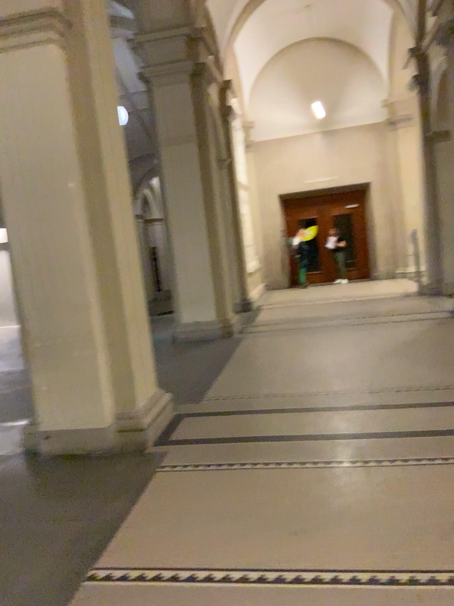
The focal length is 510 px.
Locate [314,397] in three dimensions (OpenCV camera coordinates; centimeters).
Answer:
(78, 87, 457)

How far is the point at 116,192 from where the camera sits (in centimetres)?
399

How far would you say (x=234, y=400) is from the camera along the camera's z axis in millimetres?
4730

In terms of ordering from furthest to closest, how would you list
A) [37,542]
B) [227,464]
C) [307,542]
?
[227,464] > [37,542] > [307,542]

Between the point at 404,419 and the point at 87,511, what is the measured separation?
238 centimetres

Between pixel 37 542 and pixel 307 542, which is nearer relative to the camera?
pixel 307 542

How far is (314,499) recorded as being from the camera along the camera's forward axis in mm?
2857

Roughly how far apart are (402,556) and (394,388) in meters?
2.43

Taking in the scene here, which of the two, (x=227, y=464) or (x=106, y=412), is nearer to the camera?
(x=227, y=464)

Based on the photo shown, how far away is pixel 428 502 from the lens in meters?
2.71

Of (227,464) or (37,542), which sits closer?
(37,542)

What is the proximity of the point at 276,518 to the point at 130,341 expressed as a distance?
198 centimetres

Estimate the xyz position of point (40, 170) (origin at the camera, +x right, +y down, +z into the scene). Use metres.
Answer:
(-1.36, -0.95, 3.68)

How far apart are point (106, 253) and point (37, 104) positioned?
1.16 metres

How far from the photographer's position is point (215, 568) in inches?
92.4

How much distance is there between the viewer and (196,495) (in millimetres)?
3057

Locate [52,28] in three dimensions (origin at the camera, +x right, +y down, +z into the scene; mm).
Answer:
(-1230, -1906, 3543)

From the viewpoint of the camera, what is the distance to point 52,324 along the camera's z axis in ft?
12.5

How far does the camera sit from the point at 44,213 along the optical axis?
3711 millimetres

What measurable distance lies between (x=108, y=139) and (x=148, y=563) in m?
2.93

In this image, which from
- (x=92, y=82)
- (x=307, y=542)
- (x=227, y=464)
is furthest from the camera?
(x=92, y=82)

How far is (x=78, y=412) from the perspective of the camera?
3.91 m

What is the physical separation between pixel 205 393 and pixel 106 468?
155 cm
